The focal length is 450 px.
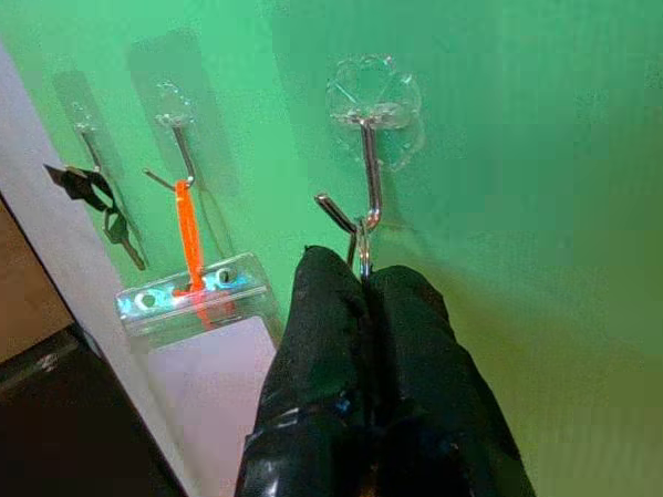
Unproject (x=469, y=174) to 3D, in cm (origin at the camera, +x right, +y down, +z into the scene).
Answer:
(2.6, -1.4, 8.5)

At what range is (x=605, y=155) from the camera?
0.07 metres

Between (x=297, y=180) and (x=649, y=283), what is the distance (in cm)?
8.3

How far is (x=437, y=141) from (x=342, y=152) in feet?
0.09

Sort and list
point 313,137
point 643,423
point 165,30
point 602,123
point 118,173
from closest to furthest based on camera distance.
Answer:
point 602,123 → point 643,423 → point 313,137 → point 165,30 → point 118,173

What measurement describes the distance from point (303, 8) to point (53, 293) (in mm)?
732

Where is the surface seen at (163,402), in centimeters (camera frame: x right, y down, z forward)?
(-6.8, 6.2, 18.0)

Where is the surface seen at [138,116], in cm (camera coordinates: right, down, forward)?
(-7.4, -5.1, 17.0)

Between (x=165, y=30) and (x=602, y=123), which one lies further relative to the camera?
(x=165, y=30)

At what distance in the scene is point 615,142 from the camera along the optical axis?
0.217 ft

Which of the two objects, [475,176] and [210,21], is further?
[210,21]

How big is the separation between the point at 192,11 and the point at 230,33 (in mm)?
17

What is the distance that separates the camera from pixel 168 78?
14.3 centimetres

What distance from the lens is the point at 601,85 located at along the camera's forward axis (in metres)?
0.06

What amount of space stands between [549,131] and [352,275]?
44 millimetres

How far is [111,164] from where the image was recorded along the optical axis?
0.718ft

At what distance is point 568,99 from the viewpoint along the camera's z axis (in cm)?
6.7

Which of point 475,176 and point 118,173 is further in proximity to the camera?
point 118,173

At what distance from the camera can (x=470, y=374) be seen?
0.07 metres

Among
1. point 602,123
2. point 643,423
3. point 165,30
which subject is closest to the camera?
point 602,123

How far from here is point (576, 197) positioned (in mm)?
73

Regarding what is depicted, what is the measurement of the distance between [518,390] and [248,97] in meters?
0.10

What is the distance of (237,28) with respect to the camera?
111mm
